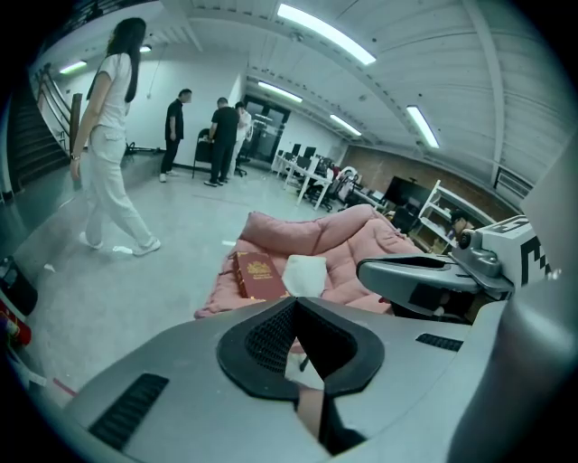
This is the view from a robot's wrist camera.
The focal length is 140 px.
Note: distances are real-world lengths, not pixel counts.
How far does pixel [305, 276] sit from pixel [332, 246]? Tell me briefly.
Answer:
It comes to 0.24 m.
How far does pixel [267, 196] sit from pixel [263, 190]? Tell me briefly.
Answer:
It comes to 0.34 m.
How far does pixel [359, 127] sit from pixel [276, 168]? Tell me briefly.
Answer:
It comes to 3.16 m.
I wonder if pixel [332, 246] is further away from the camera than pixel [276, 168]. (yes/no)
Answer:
no
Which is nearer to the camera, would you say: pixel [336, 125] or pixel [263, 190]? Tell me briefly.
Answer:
Pixel [263, 190], by the look of it.
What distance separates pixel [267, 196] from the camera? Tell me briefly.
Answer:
Depth: 2.67 m.
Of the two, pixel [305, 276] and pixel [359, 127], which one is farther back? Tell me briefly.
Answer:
It's pixel [359, 127].
